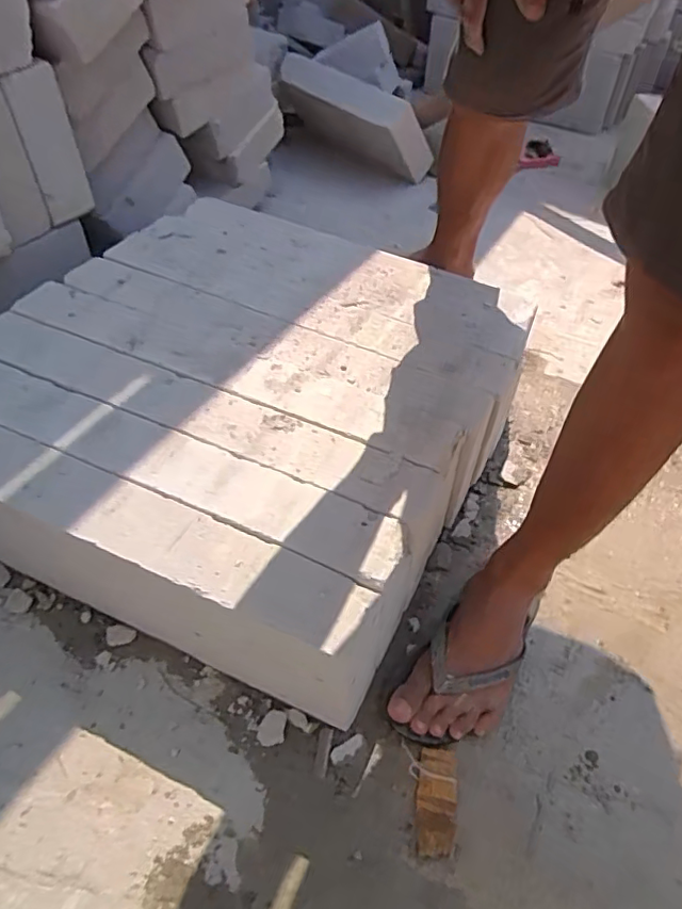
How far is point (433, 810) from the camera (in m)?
0.60
